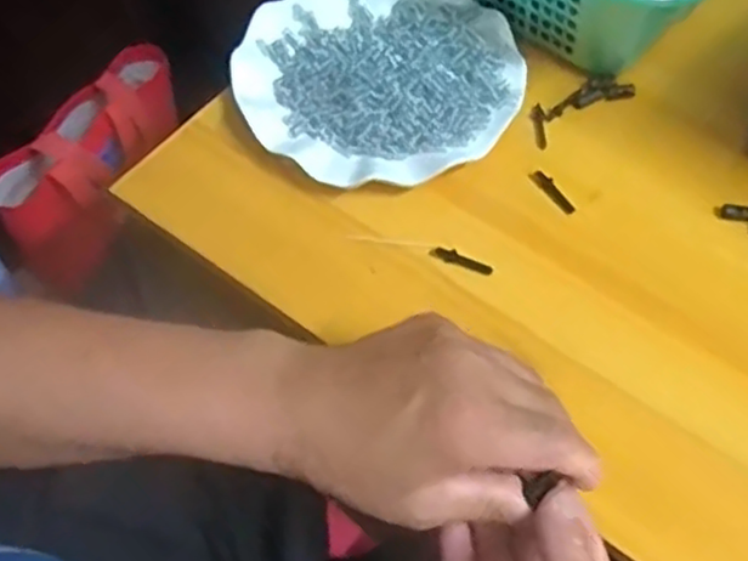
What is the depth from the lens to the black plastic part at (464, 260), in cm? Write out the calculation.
Edges: (430, 250), (492, 270)
Actual span across the view ≈ 3.8 cm
Apparent span = √((492 − 430)² + (270 − 250)²) = 65 px
Focal length ≈ 840 px
Depth = focal length × actual span / apparent span = 840 × 3.8 / 65 = 49.1 cm
